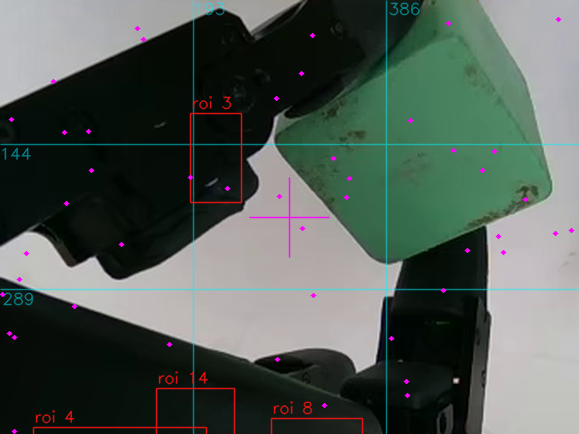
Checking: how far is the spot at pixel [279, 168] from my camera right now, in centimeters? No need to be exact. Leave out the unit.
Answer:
38
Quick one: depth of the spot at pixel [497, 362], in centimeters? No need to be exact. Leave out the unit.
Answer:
49
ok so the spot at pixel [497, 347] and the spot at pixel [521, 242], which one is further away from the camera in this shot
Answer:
spot at pixel [497, 347]
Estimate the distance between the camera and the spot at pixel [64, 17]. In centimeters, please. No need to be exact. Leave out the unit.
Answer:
33
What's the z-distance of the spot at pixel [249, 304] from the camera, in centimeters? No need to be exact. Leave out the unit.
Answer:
46
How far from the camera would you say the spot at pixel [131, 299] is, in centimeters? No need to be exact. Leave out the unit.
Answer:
47
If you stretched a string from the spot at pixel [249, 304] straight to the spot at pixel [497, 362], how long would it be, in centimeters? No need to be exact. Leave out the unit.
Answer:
20
